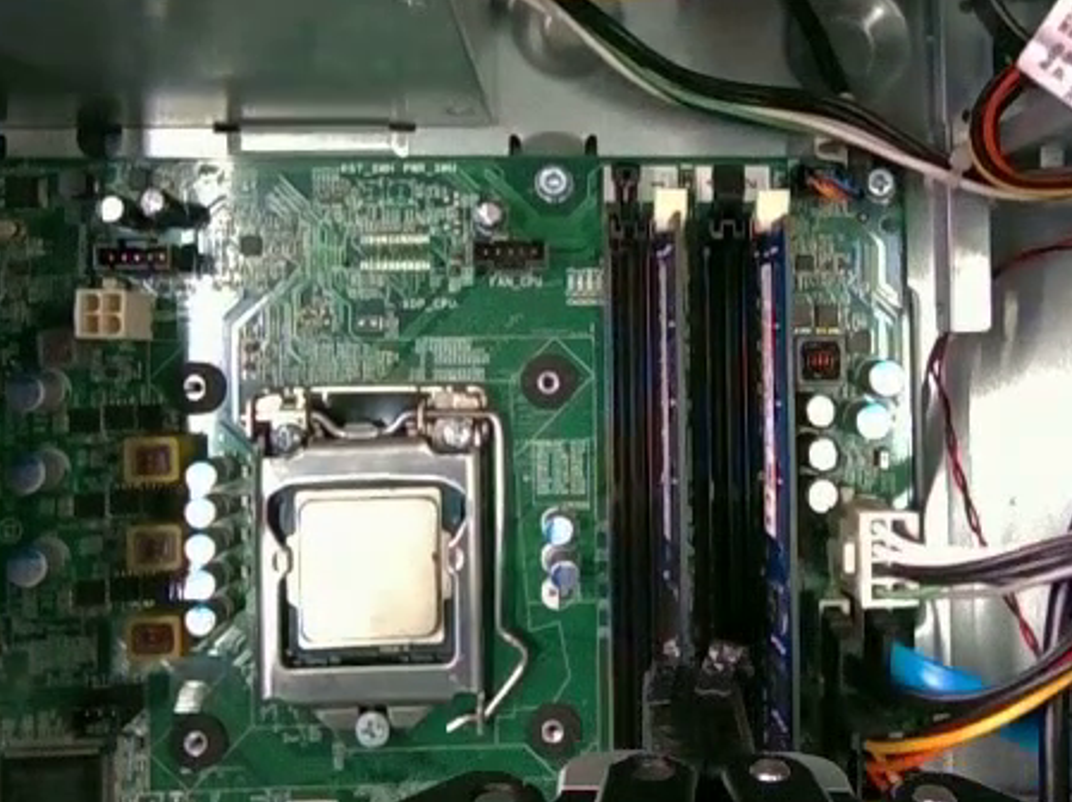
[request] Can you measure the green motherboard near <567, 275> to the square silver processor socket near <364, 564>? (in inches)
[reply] 3in
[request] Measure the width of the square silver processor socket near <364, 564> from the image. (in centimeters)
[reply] 3cm
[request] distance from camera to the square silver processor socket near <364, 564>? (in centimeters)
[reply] 20cm
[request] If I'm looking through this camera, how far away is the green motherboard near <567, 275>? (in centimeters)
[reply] 21cm
